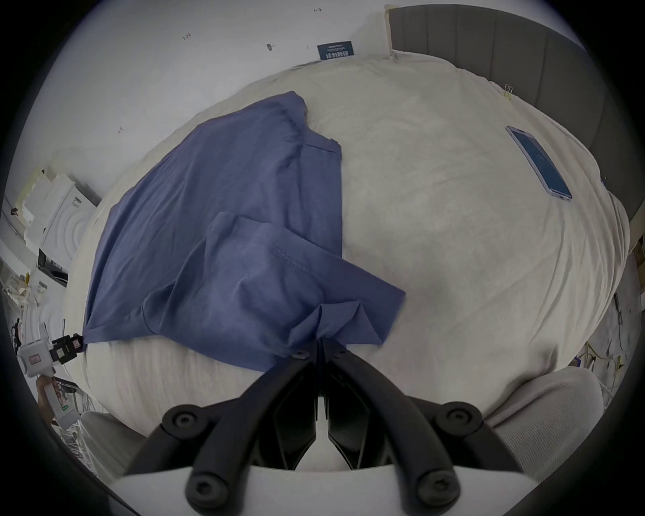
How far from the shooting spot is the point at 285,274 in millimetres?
138

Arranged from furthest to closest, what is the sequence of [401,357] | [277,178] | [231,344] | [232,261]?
1. [277,178]
2. [232,261]
3. [231,344]
4. [401,357]

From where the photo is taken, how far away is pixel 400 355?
0.353 ft

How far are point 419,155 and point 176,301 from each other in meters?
0.303

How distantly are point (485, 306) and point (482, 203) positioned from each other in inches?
3.80

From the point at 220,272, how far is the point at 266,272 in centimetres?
5.6

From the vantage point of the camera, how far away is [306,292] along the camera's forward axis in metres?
0.135

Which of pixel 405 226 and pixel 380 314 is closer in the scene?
pixel 380 314

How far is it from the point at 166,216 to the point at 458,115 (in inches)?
18.63

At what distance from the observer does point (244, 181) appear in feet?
0.676

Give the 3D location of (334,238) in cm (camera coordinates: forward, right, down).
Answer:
(15.1, 0.9, -1.6)

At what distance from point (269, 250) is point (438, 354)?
0.470ft

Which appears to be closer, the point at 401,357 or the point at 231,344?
the point at 401,357

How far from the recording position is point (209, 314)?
0.145 meters

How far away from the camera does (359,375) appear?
0.067m

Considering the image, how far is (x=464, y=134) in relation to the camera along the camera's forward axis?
0.171 m

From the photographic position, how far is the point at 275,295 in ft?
0.437

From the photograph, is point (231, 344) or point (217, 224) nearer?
point (231, 344)

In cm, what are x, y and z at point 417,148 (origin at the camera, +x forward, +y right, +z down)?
(17.4, 10.5, -12.3)

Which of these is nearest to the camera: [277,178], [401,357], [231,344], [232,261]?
[401,357]

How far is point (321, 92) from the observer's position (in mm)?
297

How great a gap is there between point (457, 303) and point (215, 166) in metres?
0.328

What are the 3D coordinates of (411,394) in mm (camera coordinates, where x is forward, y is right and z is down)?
(96, 58, 89)
